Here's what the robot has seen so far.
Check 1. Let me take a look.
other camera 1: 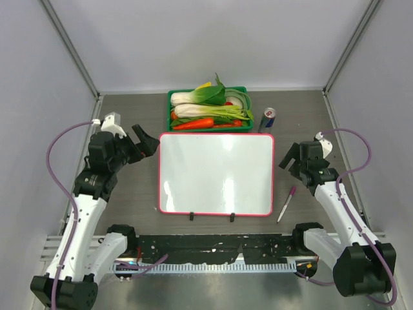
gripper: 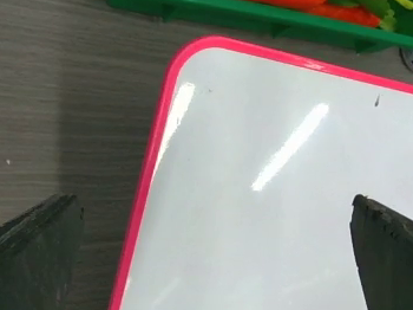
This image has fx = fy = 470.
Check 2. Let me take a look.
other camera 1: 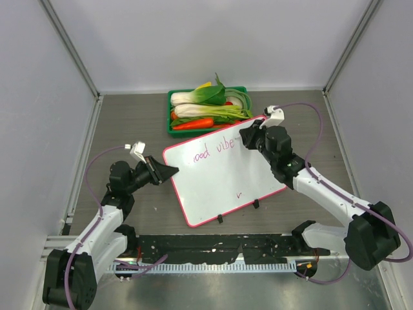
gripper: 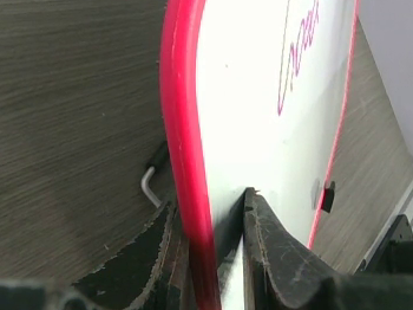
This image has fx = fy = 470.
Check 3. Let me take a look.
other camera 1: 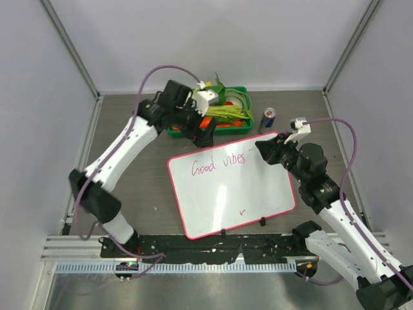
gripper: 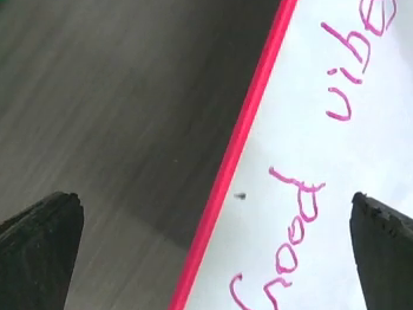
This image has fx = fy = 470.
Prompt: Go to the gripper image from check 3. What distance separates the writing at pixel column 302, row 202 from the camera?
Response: 9.7 inches

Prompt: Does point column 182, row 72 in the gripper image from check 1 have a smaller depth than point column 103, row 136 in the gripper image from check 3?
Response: Yes

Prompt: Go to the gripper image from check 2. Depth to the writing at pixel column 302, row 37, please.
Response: 8.0 inches

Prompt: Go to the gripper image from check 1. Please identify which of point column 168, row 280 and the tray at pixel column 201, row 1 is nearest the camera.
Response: Point column 168, row 280

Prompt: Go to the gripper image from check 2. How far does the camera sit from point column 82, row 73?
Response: 11.8 inches

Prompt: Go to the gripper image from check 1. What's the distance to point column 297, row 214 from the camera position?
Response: 11.9 inches

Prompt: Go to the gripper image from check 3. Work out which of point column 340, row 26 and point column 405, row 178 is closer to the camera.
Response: Point column 340, row 26

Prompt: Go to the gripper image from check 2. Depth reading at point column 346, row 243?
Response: 20.3 inches

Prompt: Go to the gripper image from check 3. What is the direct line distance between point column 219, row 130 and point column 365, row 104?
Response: 6.0 inches

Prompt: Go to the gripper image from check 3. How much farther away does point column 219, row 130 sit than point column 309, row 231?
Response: 5.2 inches

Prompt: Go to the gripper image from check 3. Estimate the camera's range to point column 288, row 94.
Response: 8.5 inches

